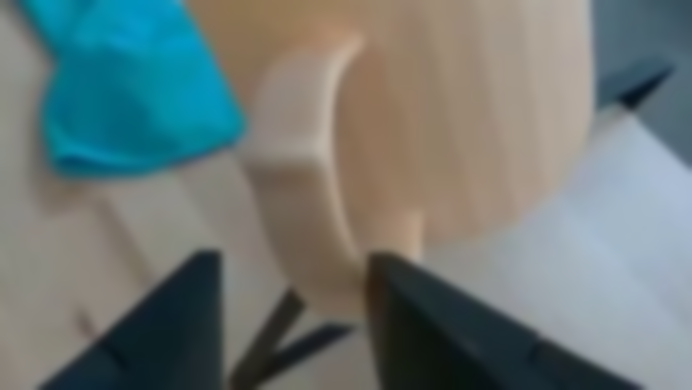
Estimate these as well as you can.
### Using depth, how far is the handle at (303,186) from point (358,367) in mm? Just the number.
312

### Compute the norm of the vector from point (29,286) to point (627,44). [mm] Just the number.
2291

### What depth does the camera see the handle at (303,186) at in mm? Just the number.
107

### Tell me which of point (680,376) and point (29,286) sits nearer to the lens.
point (680,376)

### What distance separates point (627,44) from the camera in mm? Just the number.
2322

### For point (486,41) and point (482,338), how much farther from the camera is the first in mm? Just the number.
46

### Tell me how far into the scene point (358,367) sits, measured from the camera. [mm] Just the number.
403

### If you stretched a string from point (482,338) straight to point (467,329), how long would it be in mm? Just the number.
2

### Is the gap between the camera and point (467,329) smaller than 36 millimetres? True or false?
false

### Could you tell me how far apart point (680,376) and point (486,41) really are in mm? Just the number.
209

